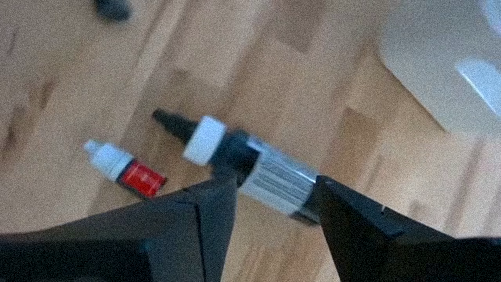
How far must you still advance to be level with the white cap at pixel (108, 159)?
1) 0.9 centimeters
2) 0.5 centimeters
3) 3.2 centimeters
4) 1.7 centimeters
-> 3) 3.2 centimeters
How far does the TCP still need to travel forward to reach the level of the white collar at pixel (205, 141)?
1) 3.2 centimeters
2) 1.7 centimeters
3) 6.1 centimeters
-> 1) 3.2 centimeters
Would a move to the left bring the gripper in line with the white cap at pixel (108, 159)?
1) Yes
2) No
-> 1) Yes
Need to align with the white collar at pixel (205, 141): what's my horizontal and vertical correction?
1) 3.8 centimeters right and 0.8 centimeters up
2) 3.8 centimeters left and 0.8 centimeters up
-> 2) 3.8 centimeters left and 0.8 centimeters up
